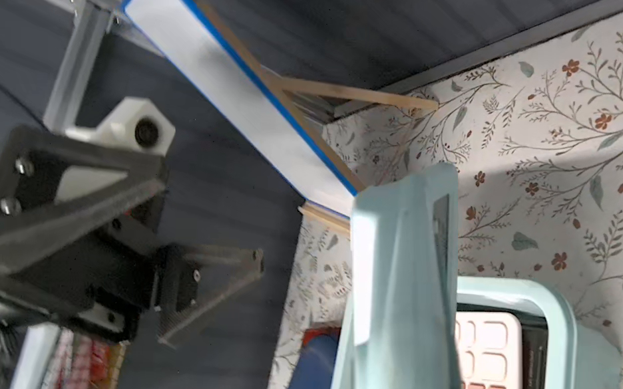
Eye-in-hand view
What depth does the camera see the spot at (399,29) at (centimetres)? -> In this image, the depth of the spot at (399,29) is roughly 60.5 centimetres.
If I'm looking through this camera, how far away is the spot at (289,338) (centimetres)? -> The z-distance from the camera to the spot at (289,338) is 77.1 centimetres.
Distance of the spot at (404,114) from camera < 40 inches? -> Yes
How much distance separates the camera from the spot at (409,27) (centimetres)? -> The spot at (409,27) lies at roughly 59.4 centimetres from the camera.
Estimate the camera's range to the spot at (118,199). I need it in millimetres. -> The spot at (118,199) sits 236 millimetres from the camera.
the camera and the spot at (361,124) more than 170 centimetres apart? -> No
